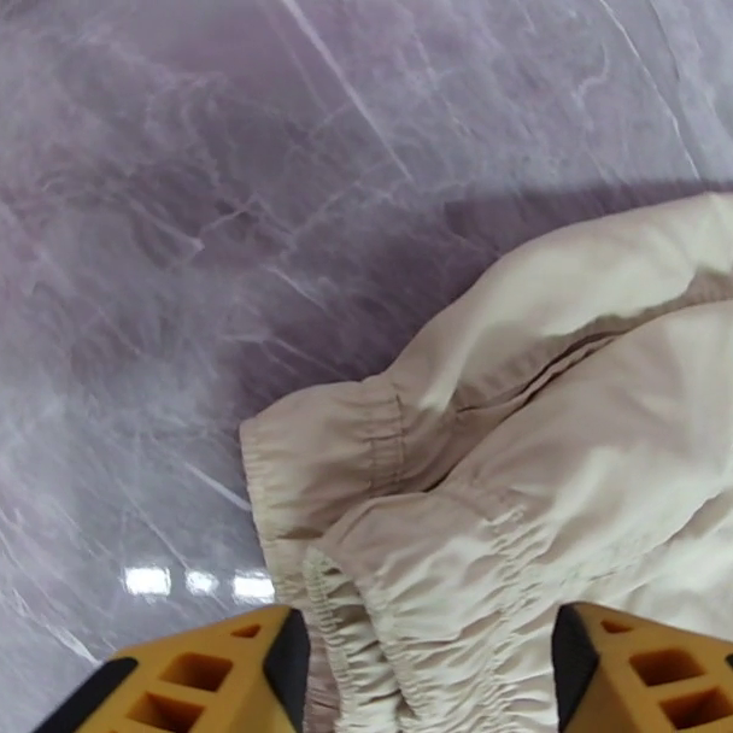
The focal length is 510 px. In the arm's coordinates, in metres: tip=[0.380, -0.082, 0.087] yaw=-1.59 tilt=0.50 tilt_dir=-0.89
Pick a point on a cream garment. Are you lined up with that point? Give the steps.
Cream garment: at (664, 476)
Going straight down, the gripper lands at: (386, 548)
Offset right in the picture ≈ 0.091 m
Offset up in the picture ≈ 0.007 m
Picture right, in the arm's axes = (cos(yaw), sin(yaw)) = (cos(-1.59), sin(-1.59)) = (-0.019, -1.000)
Picture up, in the arm's axes = (-sin(yaw), cos(yaw)) = (1.000, -0.019)
Move = offset right × picture right + offset up × picture up = 0.091 × (-0.019, -1.000) + 0.007 × (1.000, -0.019) = (0.005, -0.091) m
Goal = tip + move = (0.380, -0.082) + (0.005, -0.091) = (0.385, -0.173) m
Distance to move = √(0.005² + (-0.091)²) = 0.091 m
Lined up (within 0.02 m)? 0.091 ≥ 0.02, so no
